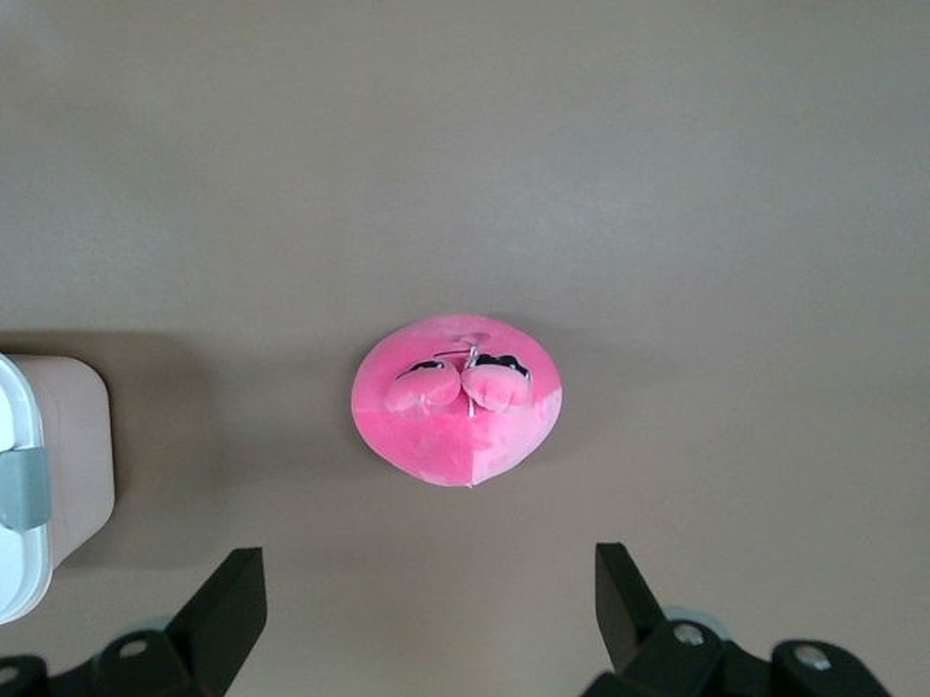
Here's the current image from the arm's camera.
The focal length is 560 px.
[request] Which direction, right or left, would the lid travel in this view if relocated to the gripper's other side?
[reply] right
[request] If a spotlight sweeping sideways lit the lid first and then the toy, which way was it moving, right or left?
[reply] right
